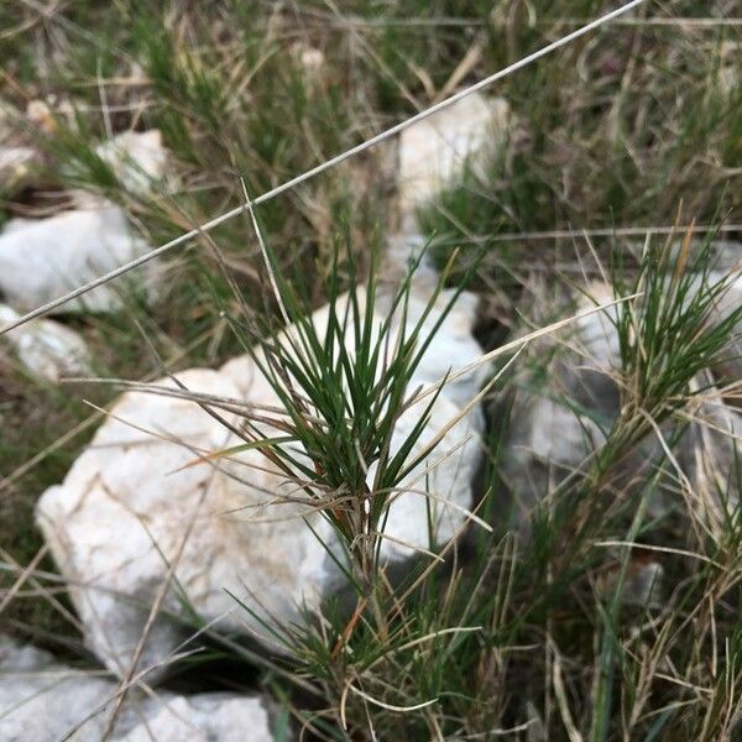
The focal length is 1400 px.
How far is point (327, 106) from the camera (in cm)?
70.4
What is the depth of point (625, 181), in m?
0.671
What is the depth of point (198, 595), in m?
0.577
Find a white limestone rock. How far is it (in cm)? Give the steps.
Position in the image: (219, 517)
Edge pixels: (52, 547), (475, 469)
Size in the image = sqrt((475 - 52)^2 + (547 - 469)^2) = 430 px
True size ≈ 18.0 cm
Distance from the camera = focal length * true size / size in the image = 1400 * 18.0 / 430 = 58.6 cm
